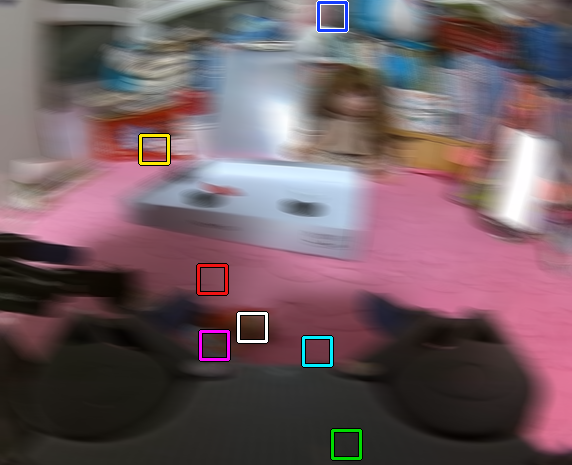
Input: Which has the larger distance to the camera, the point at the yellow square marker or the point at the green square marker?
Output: point at the yellow square marker
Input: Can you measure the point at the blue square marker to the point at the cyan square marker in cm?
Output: 76.9
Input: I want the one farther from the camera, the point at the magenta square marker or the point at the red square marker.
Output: point at the red square marker
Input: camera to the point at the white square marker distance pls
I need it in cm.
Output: 17.3
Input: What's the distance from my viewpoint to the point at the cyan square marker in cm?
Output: 17.1
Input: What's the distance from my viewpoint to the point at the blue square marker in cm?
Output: 54.8
